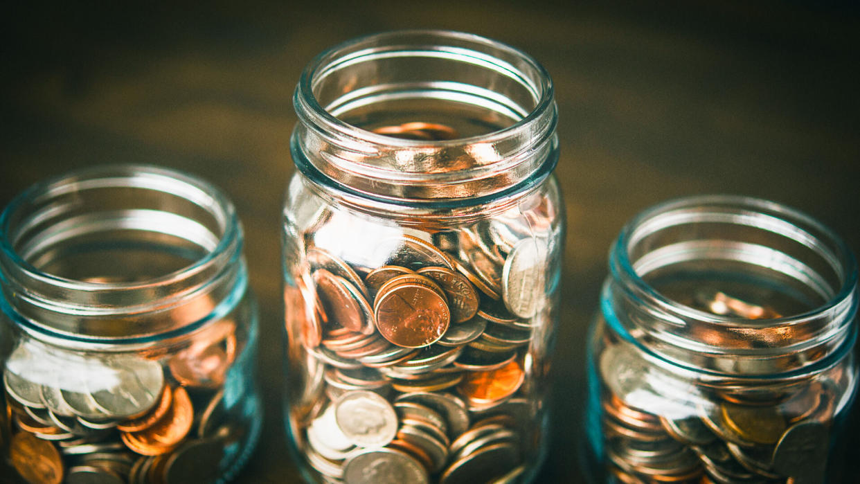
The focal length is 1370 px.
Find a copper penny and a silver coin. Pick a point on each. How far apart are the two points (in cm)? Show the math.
Copper penny: pixel (411, 316), depth ≈ 33.7 cm
Silver coin: pixel (525, 278), depth ≈ 35.0 cm
Gap across the image ≈ 3.0 cm
Depth gap = 35.0 − 33.7 = 1.3 cm
Total distance = √(gap across the image² + depth gap²) = √(3.0² + 1.3²) = 3.3 cm
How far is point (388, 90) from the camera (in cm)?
39.1
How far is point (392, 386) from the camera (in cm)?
35.2
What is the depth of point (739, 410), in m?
0.359
